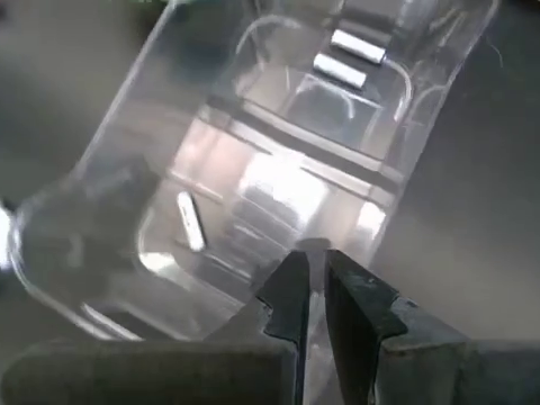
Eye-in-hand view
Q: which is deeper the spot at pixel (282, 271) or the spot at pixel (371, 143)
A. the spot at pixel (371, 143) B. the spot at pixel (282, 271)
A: A
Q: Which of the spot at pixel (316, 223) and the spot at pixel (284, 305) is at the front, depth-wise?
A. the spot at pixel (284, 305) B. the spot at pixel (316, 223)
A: A
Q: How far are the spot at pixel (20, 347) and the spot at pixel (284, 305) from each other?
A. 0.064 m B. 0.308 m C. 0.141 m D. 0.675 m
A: B
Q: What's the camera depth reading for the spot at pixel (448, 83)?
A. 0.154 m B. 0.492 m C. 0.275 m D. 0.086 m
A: C
